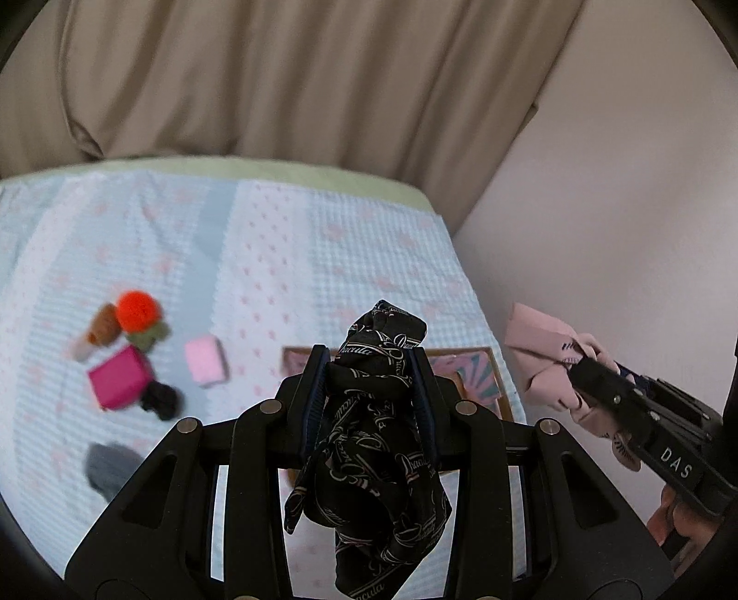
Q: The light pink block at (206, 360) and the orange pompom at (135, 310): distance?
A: around 5.8 inches
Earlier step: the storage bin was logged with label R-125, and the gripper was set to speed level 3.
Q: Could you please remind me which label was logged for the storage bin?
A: The storage bin was logged with label R-125.
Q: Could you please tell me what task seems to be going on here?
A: Picking up and sorting fabric items
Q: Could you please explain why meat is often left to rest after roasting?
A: Resting lets the juices settle back through the meat so that fewer run out when it is cut.
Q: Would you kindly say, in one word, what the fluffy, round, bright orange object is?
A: Pompom
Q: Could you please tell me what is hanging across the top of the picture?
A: It is a beige-brown curtain.
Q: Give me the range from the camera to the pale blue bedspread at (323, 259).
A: around 22.3 inches
